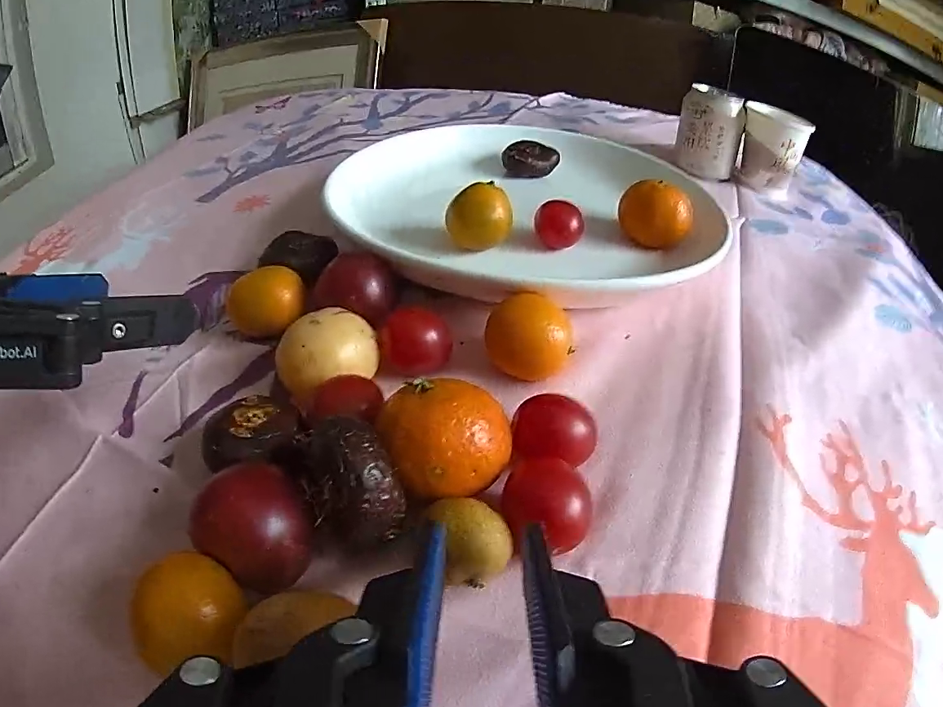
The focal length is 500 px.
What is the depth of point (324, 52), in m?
1.041
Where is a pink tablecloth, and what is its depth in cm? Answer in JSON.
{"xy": [767, 385], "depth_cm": 21.4}
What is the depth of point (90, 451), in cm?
17.7
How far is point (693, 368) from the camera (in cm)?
22.3
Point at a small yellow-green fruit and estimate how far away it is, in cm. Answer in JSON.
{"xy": [478, 540], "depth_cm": 14.1}
